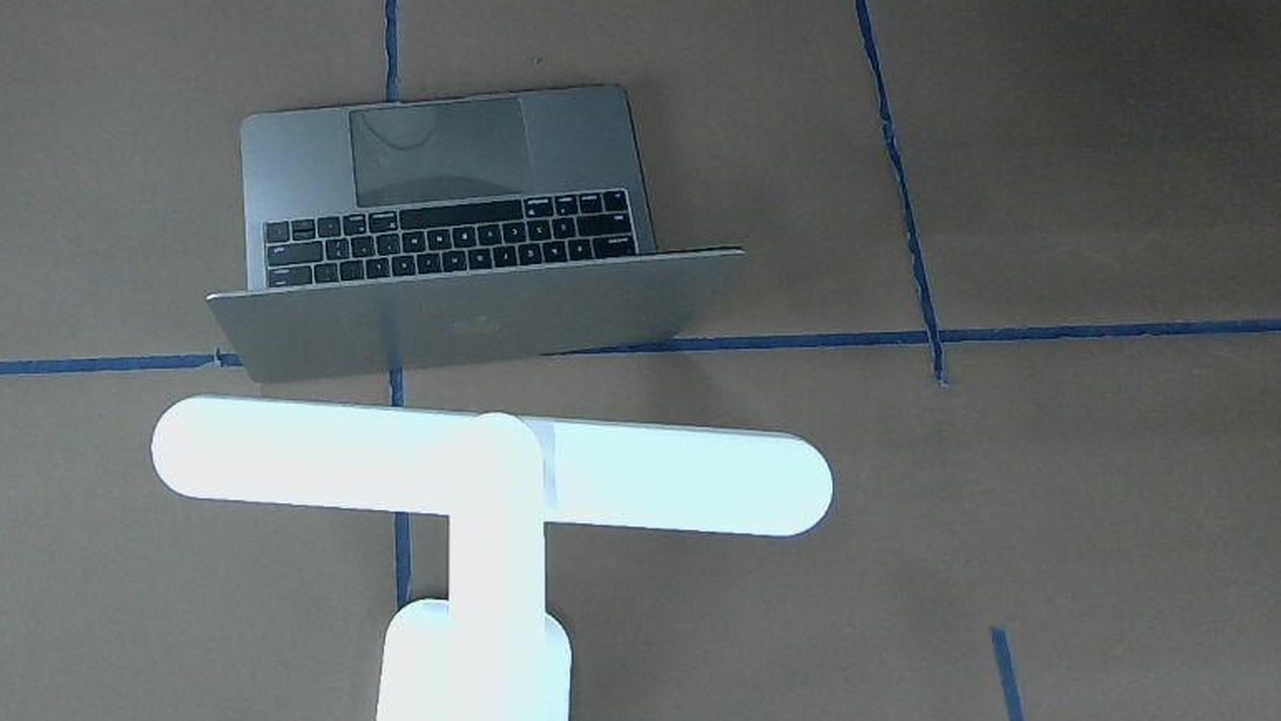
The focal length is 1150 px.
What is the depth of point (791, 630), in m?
0.77
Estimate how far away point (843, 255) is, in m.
0.88
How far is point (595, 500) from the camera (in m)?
0.47
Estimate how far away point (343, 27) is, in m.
0.95
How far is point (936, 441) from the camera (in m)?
0.83
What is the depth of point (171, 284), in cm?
85.0
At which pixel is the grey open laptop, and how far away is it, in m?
(338, 258), 0.852 m
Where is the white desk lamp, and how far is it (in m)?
(472, 701), 0.422 m
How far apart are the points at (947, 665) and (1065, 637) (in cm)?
9.0
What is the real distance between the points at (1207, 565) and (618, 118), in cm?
52.2
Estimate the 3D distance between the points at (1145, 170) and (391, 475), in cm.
75.0
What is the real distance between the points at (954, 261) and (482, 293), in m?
0.43
